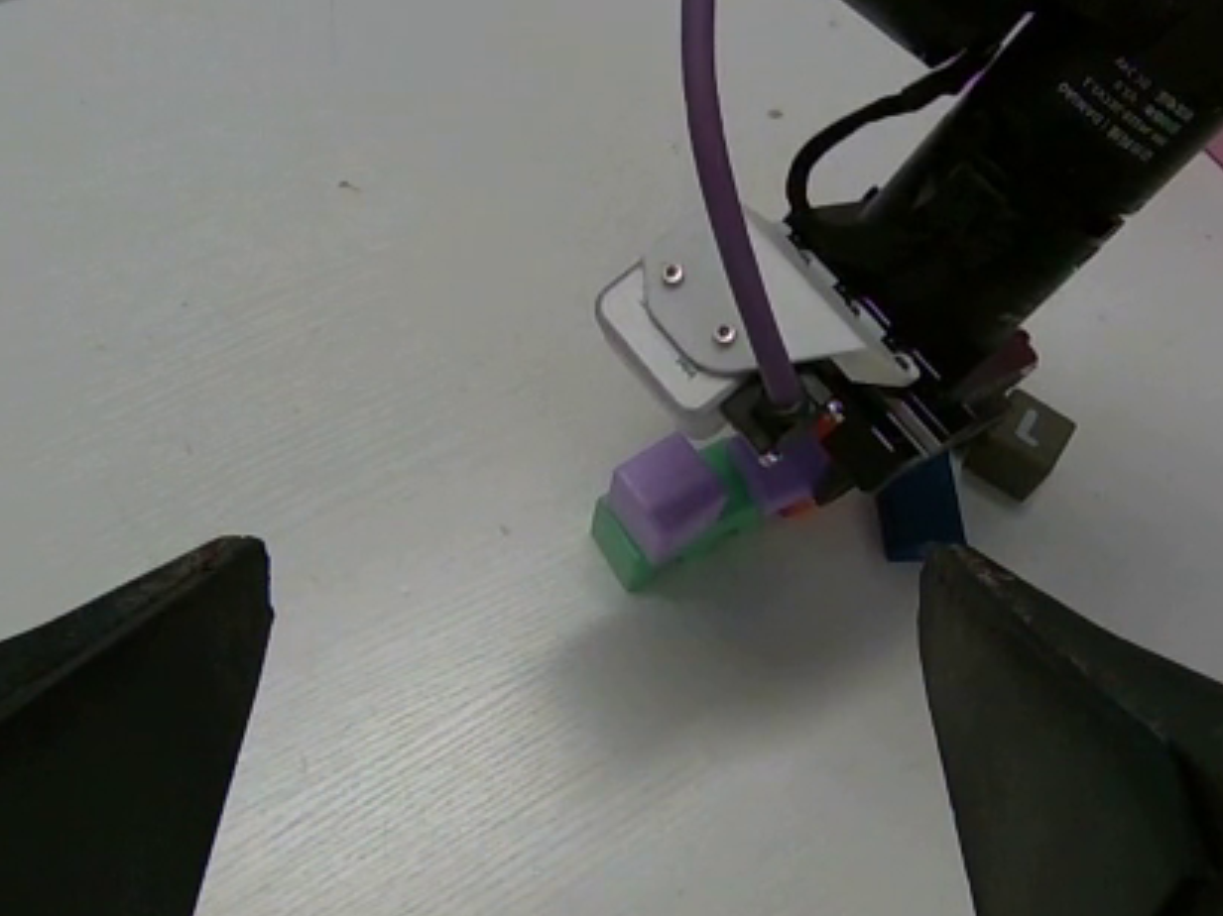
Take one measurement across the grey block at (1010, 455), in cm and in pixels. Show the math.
Actual span ≈ 3.8 cm
Edge pixels: (991, 485), (1044, 406)
Span in pixels = √((1044 − 991)² + (485 − 406)²) = 95 px
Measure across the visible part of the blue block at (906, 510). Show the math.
Actual span ≈ 3.3 cm
Edge pixels: (876, 516), (958, 502)
Span in pixels = √((958 − 876)² + (516 − 502)²) = 83 px
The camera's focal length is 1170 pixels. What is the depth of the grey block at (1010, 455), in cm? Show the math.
Distance = focal length × actual span / span in pixels = 1170 × 3.8 / 95 = 46.8 cm
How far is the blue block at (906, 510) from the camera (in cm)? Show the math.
Distance = focal length × actual span / span in pixels = 1170 × 3.3 / 83 = 46.5 cm
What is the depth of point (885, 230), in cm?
32.5
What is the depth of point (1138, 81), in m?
0.273
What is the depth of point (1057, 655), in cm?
10.2
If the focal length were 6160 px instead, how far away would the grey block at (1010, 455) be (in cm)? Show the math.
Distance = focal length × actual span / span in pixels = 6160 × 3.8 / 95 = 246.4 cm
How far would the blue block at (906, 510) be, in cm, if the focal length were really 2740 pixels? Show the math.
Distance = focal length × actual span / span in pixels = 2740 × 3.3 / 83 = 108.9 cm
